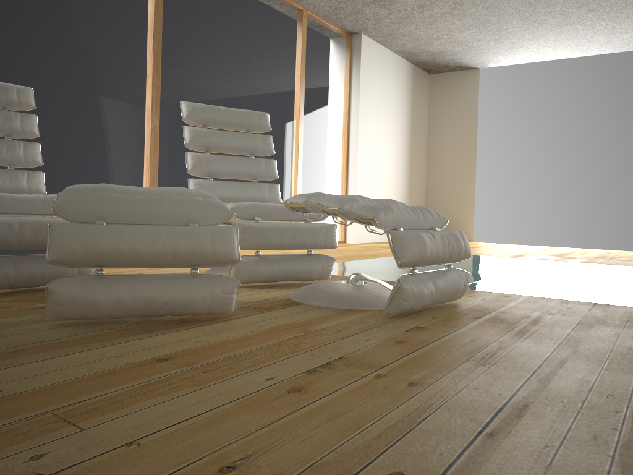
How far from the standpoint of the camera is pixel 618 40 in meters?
6.33

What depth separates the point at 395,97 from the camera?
7.18m

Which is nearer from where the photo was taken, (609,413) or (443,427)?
(443,427)

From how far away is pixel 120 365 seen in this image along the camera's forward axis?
4.03ft

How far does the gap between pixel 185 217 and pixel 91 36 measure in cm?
244

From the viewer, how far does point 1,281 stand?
6.86ft

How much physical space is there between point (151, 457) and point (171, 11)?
402 cm

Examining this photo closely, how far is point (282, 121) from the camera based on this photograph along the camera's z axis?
5.40 meters

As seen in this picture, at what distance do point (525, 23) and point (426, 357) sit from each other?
548 centimetres

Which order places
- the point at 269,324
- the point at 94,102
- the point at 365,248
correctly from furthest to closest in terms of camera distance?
the point at 365,248
the point at 94,102
the point at 269,324

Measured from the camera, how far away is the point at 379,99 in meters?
6.80

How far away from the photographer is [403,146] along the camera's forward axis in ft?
24.4

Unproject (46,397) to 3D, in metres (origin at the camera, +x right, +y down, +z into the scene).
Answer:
(-0.50, 0.32, 1.01)

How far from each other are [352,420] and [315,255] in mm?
1795

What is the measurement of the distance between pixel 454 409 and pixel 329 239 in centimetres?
170

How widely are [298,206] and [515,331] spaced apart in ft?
2.99

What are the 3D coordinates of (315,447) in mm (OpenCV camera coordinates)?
(-1, 344, 833)

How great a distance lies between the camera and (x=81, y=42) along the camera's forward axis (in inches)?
141

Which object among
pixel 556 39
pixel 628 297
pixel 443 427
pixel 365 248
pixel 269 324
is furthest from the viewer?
pixel 556 39

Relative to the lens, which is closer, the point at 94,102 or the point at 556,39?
the point at 94,102

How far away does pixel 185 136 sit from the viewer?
3.07m

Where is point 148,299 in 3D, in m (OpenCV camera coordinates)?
(-0.51, 0.23, 1.65)
